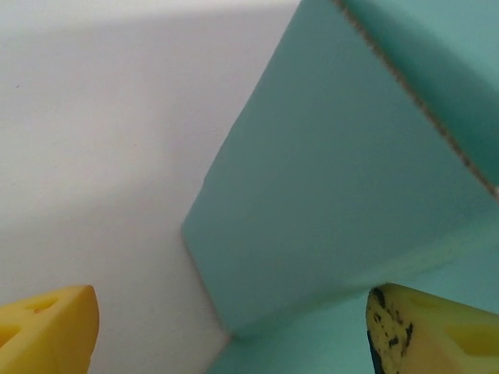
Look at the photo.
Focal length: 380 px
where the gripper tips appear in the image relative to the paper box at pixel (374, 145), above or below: below
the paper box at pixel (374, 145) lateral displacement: 21 millimeters to the right
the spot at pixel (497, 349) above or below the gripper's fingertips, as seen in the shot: below
